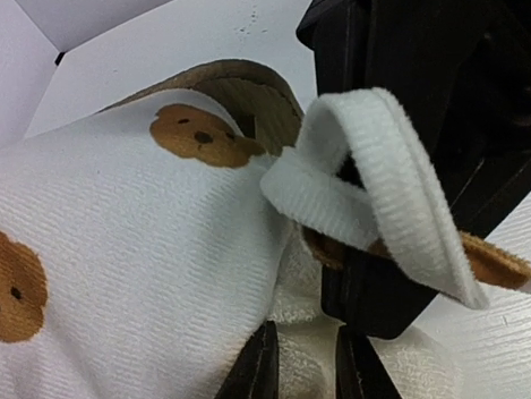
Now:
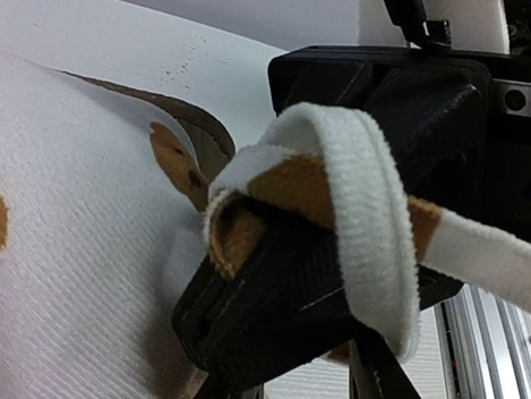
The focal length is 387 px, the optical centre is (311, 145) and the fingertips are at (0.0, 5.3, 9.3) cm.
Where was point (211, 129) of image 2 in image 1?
[236, 72]
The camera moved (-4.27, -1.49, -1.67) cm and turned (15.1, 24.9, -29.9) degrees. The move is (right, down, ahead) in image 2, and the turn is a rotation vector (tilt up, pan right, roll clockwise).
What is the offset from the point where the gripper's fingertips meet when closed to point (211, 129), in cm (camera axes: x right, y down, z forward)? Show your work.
Same point in image 1: (236, 72)
Lens distortion: small
Without the rotation = (236, 72) rotated by (-15.1, -24.9, 29.9) degrees = (76, 88)
Parallax in x = 76 − 211 = -135 px
Pixels from centre = 76 − 311 = -235 px
Depth = (focal length × move right − pixels from centre × move ahead) / parallax = (387 × (-4.27) − (-235) × (-1.67)) / (-135) = (-1652.49 − 392.45) / (-135) = -2044.94 / (-135) = 15.1 cm
Right of the camera = (x − centre x) × depth / focal length = (211 − 311) × 15.1 / 387 = -3.9 cm
Down from the camera = (y − centre y) × depth / focal length = (129 − 145) × 15.1 / 387 = -0.6 cm
Offset = (right, down, depth) − fingertips = (-3.9, -0.6, 15.1) − (0.0, 5.3, 9.3) = (-3.9, -5.9, 5.8) cm
Is that point where the fingertips would close? no
